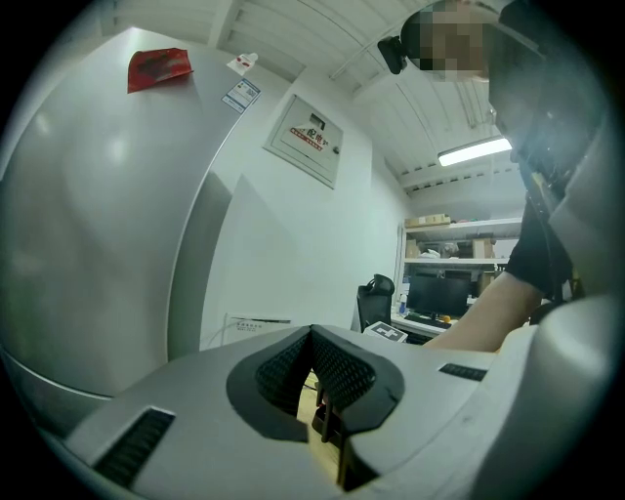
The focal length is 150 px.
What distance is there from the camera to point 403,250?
1832 mm

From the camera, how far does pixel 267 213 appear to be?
63.7 centimetres

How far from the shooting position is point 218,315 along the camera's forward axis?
503mm

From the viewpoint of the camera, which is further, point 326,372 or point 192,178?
point 192,178

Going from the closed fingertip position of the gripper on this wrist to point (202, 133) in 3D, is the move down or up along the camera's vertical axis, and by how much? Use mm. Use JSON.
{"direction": "up", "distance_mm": 299}

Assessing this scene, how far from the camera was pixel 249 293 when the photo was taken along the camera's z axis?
58.4 cm

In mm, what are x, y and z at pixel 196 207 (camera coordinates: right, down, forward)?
(-568, -211, 604)

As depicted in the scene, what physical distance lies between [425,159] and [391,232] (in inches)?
52.25

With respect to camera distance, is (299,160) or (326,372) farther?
(299,160)

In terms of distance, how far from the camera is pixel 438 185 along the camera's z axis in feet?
6.71

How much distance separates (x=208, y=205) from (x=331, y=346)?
2.678ft

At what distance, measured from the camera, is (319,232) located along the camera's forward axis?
80.8 cm

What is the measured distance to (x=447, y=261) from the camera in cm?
137.4

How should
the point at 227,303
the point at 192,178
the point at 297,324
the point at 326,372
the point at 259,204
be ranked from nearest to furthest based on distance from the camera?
the point at 326,372, the point at 192,178, the point at 227,303, the point at 259,204, the point at 297,324

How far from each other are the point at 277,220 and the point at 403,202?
2.39 meters

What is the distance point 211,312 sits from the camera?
1.604 ft

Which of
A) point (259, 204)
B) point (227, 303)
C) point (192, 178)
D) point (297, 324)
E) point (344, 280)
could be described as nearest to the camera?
point (192, 178)

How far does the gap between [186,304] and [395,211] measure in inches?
96.51

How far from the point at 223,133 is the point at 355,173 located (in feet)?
3.28

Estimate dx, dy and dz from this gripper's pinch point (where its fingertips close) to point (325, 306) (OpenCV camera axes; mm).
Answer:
(73, 275, 717)

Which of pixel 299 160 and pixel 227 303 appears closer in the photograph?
pixel 227 303

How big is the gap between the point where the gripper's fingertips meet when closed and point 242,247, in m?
0.55

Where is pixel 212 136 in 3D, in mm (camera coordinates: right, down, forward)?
(-214, -245, 233)

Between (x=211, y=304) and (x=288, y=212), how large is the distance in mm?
527

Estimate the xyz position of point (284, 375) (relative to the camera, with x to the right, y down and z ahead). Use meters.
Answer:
(-0.016, 0.073, 0.069)

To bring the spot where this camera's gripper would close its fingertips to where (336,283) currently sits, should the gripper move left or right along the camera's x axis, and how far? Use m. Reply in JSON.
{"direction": "right", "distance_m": 0.142}

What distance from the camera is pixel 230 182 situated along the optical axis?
0.69 meters
